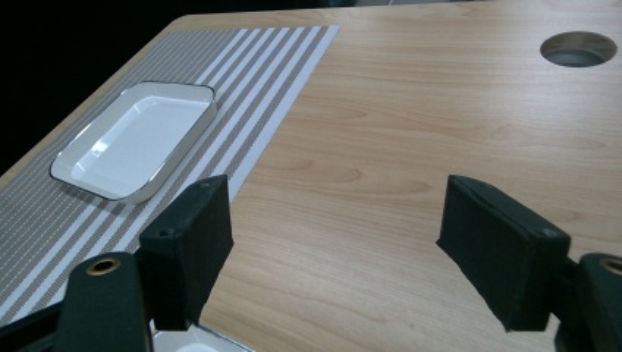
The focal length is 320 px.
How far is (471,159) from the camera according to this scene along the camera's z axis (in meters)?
0.225

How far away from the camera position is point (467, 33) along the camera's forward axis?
31.1 centimetres

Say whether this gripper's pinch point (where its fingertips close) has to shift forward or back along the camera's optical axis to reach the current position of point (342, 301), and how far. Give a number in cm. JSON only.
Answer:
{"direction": "forward", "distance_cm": 7.7}

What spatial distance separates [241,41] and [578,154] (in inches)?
15.02

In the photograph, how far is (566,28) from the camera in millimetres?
278

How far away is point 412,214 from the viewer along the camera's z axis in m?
0.211

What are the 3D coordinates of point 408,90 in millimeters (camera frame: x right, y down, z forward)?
(87, -76, 284)

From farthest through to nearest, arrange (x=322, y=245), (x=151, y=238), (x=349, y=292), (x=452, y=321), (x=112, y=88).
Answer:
(x=112, y=88) → (x=322, y=245) → (x=349, y=292) → (x=452, y=321) → (x=151, y=238)

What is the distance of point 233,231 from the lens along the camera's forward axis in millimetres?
241

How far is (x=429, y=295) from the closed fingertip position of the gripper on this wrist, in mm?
108

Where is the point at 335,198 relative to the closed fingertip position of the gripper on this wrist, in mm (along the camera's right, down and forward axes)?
(9, 10, 123)

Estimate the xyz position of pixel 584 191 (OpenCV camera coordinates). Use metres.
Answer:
(0.165, 0.010, 0.191)

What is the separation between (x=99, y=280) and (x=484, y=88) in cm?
28.8

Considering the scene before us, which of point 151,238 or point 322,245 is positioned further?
point 322,245

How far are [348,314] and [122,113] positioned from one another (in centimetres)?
35.8

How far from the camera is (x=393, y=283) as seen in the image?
0.188 metres

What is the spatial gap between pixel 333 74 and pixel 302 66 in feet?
0.135

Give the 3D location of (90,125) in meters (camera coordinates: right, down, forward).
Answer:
(-0.250, -0.057, 0.360)

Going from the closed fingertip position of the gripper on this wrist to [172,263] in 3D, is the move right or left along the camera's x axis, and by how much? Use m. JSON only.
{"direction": "left", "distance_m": 0.038}

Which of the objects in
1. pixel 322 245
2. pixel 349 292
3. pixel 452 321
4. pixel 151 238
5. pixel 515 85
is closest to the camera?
pixel 151 238

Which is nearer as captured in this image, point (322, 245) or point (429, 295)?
point (429, 295)

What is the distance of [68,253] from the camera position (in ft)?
0.896

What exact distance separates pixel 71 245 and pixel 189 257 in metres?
0.280

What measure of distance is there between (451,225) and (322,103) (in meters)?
0.228

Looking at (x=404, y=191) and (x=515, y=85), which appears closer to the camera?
(x=404, y=191)

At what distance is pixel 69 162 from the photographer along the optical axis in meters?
0.343

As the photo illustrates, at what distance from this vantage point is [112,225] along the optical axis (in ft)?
0.916
